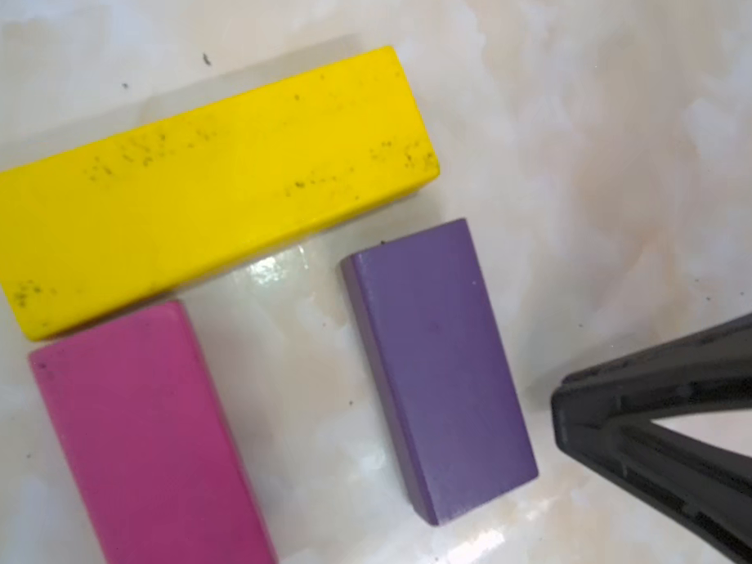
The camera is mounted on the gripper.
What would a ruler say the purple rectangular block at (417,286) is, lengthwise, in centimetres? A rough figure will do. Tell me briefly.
Approximately 6 cm.
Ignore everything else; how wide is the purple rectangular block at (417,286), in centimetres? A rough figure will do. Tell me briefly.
Best guess: 3 cm.
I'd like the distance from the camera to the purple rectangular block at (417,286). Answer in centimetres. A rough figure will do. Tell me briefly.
12 cm from the camera.
